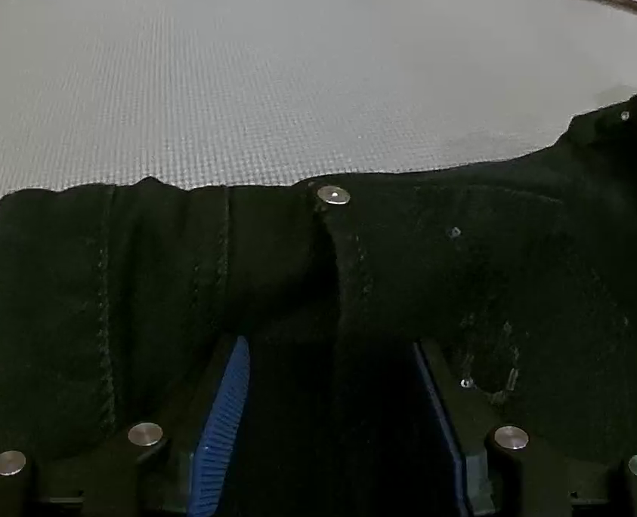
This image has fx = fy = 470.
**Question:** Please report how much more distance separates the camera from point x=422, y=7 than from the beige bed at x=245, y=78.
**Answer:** 9.1 cm

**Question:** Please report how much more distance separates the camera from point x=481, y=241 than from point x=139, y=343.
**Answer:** 2.4 cm

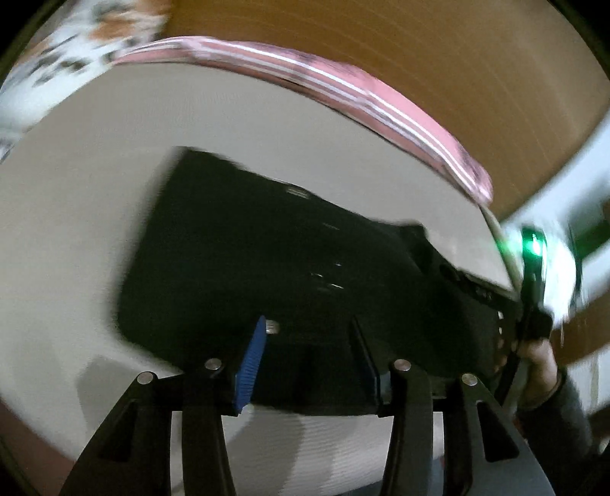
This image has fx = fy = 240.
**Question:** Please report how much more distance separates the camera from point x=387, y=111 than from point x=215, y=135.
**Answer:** 16.2 cm

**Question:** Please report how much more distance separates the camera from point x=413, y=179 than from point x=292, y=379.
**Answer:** 28.4 cm

